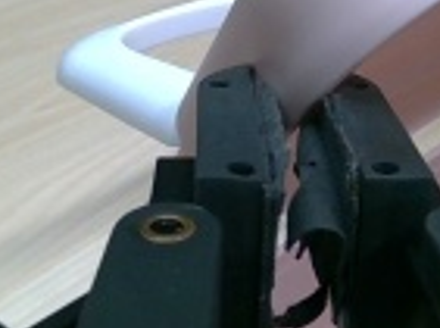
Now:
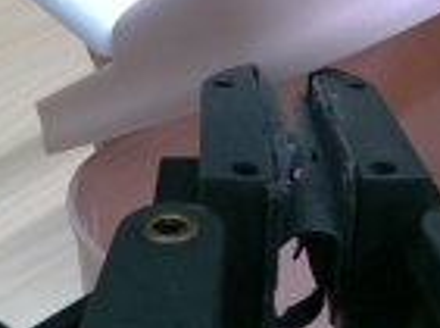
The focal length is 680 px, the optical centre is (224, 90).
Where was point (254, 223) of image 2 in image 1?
on the gripper
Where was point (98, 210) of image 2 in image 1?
out of view
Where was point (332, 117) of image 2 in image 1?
on the gripper
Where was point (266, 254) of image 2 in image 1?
on the gripper
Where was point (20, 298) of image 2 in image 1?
out of view
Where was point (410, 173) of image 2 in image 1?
on the gripper
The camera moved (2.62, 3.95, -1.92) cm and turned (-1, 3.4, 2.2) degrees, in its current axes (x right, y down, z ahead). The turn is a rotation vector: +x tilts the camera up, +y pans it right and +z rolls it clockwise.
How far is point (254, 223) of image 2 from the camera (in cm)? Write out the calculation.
Same point in image 1: it moves with the camera, so can't triangulate
Estimated depth: about 8.0 cm
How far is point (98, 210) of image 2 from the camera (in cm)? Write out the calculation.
Same point in image 1: out of view, so can't triangulate
Estimated depth: about 23.3 cm
